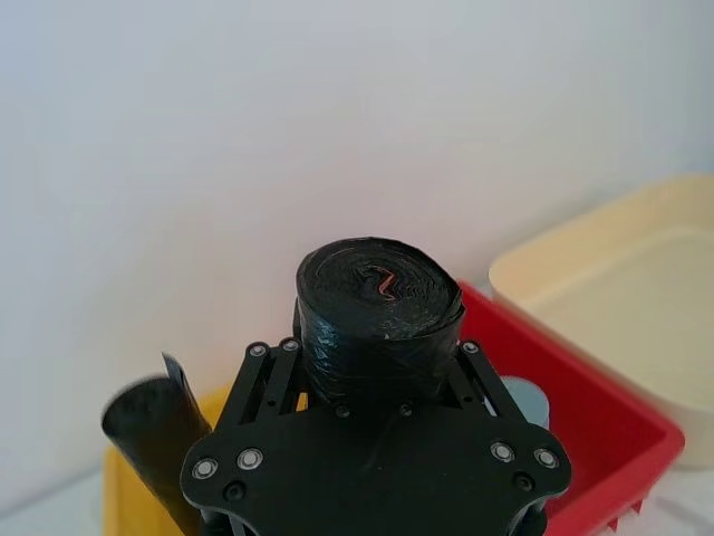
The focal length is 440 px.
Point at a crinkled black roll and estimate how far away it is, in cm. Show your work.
Location: (380, 307)
Opposite edges: (300, 320), (461, 317)
Size in the image = √((461 - 300)² + (320 - 317)²) = 161 px
Physical size ≈ 4.7 cm
Distance from the camera = focal length × physical size / size in the image = 440 × 4.7 / 161 = 12.8 cm
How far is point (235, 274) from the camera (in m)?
0.39
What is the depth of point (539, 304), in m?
0.51
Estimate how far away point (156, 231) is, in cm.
34.4
